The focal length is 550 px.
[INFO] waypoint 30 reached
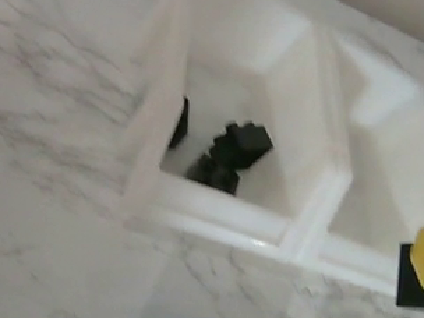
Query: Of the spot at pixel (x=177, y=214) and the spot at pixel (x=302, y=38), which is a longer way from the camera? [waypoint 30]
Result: spot at pixel (x=302, y=38)
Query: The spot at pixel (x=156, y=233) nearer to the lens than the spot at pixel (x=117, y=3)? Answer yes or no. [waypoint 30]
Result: yes
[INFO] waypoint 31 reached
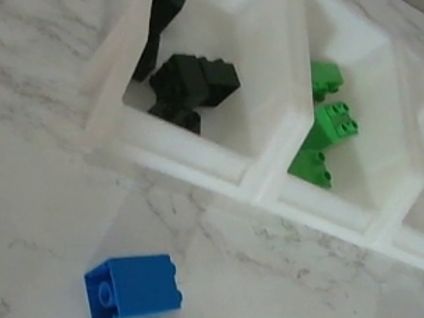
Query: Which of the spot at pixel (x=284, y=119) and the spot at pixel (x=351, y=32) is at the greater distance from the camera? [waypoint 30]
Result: spot at pixel (x=351, y=32)
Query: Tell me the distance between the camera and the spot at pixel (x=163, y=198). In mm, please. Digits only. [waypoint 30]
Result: 309
